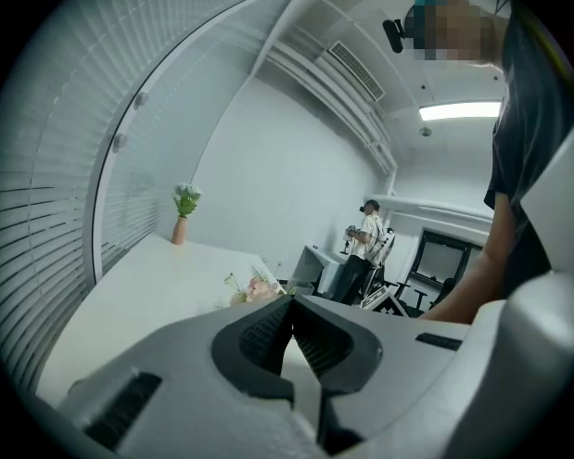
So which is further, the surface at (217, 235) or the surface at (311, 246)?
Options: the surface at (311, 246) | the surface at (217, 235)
the surface at (311, 246)
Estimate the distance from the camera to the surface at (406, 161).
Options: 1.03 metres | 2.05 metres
2.05 metres
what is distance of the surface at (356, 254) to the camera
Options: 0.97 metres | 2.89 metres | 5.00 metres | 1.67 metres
1.67 metres
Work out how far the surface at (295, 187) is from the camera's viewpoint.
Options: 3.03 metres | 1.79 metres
1.79 metres
